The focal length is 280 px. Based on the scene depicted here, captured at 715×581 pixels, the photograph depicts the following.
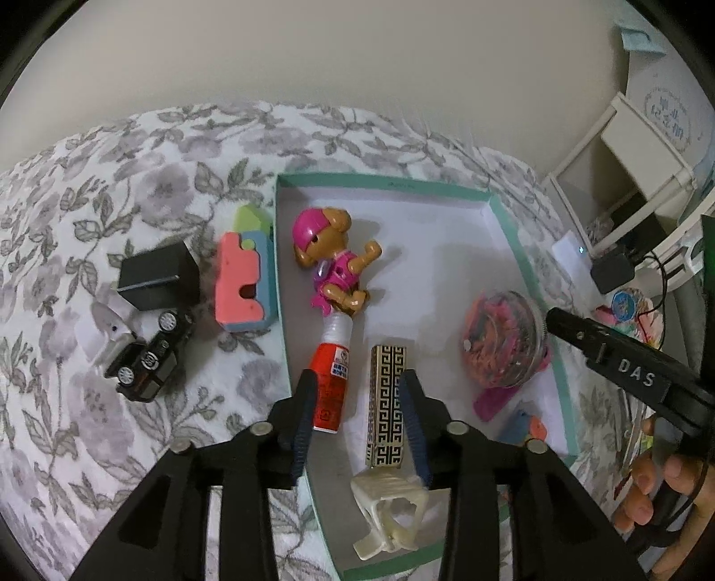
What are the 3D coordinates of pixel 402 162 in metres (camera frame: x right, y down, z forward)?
(0.055, -0.171, 0.289)

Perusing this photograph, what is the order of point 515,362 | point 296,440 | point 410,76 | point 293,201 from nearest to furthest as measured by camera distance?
point 296,440 < point 515,362 < point 293,201 < point 410,76

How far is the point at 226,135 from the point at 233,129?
13 mm

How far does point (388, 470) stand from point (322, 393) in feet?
0.225

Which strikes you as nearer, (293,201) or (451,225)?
(293,201)

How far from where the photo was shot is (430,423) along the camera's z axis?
83 millimetres

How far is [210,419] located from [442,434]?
0.472 feet

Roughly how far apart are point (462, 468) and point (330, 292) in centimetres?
13.6

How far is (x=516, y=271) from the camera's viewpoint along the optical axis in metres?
0.250

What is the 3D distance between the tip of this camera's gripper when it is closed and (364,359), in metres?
0.057

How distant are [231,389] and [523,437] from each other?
221 mm

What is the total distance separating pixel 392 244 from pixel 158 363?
200mm

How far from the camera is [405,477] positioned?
16.1cm

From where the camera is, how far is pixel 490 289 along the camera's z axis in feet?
0.798

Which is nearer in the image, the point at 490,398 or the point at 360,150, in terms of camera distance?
the point at 490,398

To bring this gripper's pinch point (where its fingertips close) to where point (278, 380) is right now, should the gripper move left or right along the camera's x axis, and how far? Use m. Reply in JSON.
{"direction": "left", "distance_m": 0.051}

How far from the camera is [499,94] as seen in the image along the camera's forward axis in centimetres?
29.7

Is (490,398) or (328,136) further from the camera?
(328,136)

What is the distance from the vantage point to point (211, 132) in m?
0.243

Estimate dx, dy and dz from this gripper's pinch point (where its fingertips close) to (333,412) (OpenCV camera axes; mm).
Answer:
(-13, 26, 20)

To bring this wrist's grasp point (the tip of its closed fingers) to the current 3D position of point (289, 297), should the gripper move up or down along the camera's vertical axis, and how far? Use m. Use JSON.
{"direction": "up", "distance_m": 0.041}

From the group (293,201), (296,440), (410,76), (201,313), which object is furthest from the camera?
(410,76)

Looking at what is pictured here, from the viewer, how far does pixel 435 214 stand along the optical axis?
10.29 inches

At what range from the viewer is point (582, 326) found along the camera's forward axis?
127mm

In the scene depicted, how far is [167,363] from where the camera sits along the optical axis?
5.23 inches

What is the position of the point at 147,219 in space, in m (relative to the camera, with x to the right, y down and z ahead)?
(-0.188, -0.079, 0.186)

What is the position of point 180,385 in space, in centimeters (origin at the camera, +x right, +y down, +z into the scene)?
(-11.7, 5.2, 15.1)
